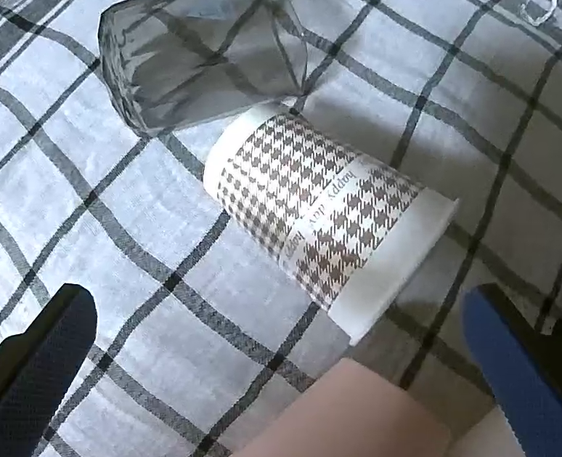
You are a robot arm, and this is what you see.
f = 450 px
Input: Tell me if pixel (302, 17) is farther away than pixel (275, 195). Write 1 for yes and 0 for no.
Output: 1
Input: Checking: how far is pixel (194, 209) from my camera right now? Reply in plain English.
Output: Depth: 21.8cm.
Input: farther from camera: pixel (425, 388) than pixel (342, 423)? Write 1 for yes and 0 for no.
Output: 1
